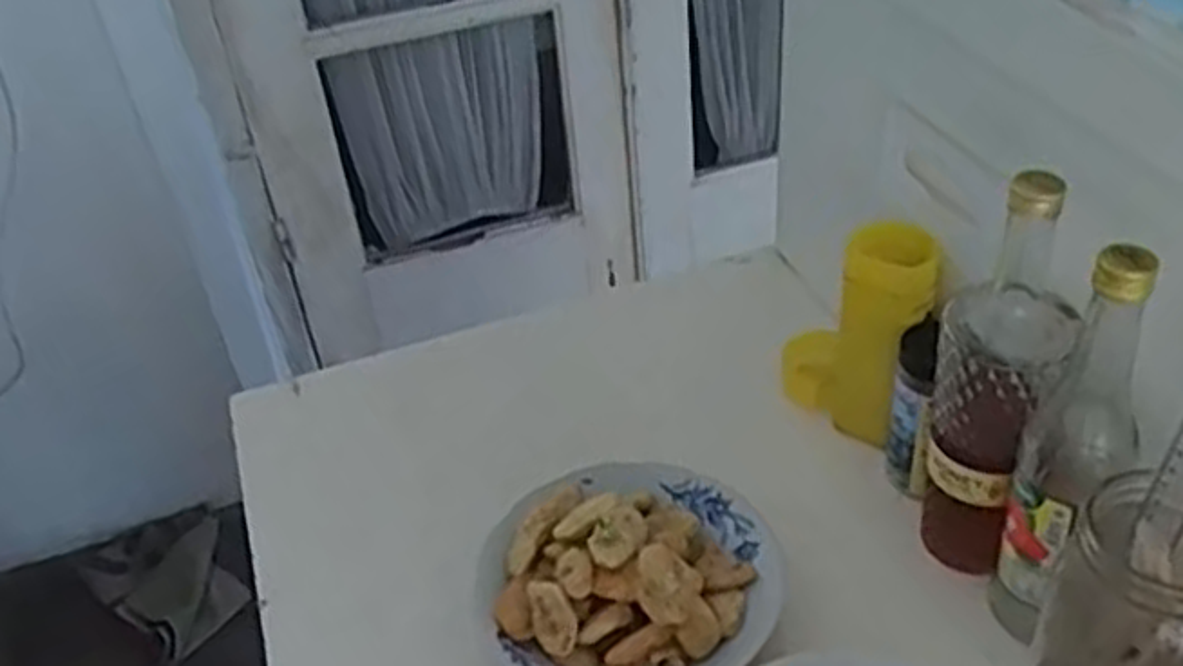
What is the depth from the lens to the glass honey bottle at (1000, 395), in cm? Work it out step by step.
Edge pixels: (1064, 180), (930, 555)
True size parallel to the image plane ≈ 24.0 cm
Apparent size = sqrt((1064 - 930)^2 + (555 - 180)^2) = 398 px
Focal length ≈ 1120 px
Distance = focal length * true size / apparent size = 1120 * 24.0 / 398 = 67.5 cm
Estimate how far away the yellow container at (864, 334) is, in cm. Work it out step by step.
Edge pixels: (912, 222), (838, 429)
True size parallel to the image plane ≈ 16.2 cm
Apparent size = sqrt((912 - 838)^2 + (429 - 222)^2) = 220 px
Distance = focal length * true size / apparent size = 1120 * 16.2 / 220 = 82.5 cm
